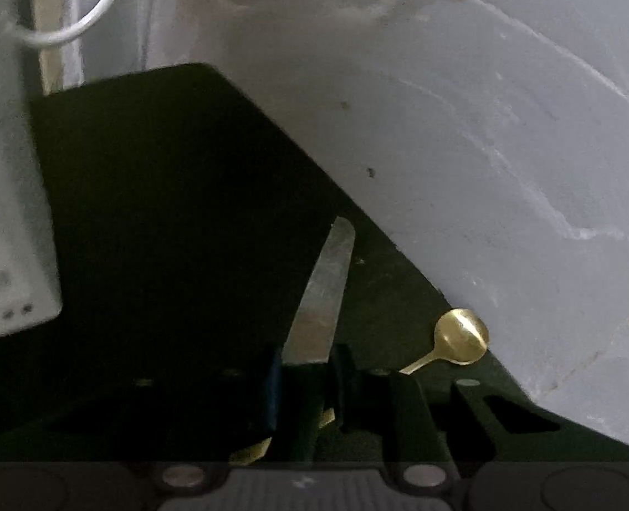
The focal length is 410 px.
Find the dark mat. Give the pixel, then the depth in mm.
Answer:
(161, 205), 238 mm

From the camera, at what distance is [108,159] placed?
0.837ft

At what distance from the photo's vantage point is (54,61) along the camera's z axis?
1.713ft

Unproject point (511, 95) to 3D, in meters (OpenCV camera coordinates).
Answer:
(0.094, -0.077, 0.171)

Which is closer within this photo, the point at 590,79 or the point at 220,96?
the point at 590,79

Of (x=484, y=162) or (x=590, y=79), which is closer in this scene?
(x=590, y=79)

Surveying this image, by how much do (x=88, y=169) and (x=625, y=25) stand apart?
0.309m

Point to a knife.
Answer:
[322, 299]

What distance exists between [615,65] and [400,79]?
0.130 metres

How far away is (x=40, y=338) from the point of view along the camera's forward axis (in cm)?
16.6

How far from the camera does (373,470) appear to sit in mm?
55

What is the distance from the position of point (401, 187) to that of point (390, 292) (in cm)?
7.4

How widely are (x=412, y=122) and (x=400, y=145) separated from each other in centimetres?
1.9

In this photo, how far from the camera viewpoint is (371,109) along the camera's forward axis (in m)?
0.256

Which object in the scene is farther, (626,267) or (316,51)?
(316,51)

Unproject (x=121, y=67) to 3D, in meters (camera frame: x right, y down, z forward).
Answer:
(-0.326, -0.319, 0.596)

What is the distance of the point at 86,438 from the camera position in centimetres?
6.1

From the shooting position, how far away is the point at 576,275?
173mm

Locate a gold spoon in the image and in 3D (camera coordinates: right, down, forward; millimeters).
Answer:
(460, 335), at (77, 42, 205)

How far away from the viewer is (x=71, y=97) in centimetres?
30.0
